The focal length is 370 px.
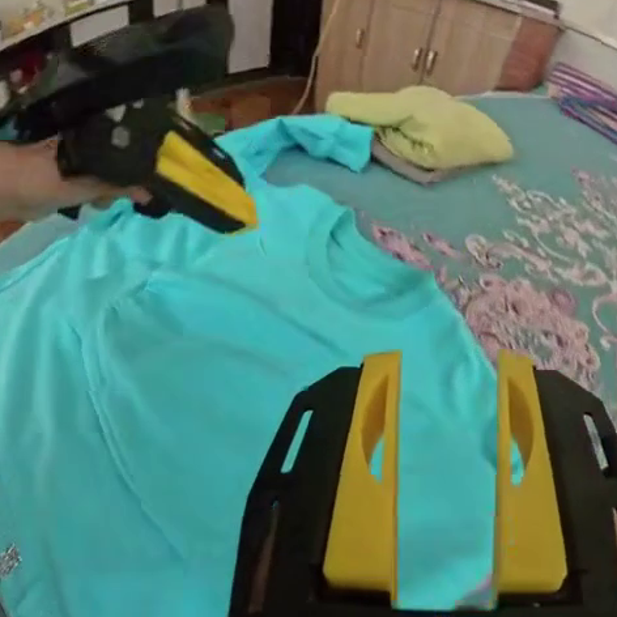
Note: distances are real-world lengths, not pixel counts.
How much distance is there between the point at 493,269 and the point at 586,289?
156 mm

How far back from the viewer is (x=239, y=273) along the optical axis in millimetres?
434

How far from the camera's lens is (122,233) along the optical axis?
481 mm

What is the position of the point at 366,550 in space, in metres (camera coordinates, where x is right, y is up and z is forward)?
(0.008, -0.044, 0.059)

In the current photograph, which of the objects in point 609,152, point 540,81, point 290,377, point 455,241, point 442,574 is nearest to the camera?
point 442,574

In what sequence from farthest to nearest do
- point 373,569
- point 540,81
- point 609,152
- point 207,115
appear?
1. point 207,115
2. point 540,81
3. point 609,152
4. point 373,569

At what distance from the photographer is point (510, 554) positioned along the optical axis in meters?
0.05

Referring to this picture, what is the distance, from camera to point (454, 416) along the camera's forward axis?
0.31 m

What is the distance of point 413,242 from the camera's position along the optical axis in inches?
19.36

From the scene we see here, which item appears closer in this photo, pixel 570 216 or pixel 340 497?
pixel 340 497

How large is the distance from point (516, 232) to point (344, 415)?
0.56 m

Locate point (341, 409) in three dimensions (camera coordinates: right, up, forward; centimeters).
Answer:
(0.8, -2.6, 9.3)

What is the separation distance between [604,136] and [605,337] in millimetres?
1123

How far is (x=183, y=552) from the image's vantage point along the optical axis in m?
0.25

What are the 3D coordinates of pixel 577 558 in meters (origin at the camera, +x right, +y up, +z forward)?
(0.044, -0.044, 0.043)

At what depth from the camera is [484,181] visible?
627 millimetres

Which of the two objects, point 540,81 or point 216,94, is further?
point 216,94

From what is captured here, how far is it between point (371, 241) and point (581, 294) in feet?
1.02

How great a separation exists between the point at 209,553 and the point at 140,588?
6.7 cm

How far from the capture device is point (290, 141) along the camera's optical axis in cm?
65.3

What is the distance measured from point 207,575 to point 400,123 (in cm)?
66.6

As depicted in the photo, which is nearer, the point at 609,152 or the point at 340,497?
the point at 340,497

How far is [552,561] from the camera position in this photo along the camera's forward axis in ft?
0.15
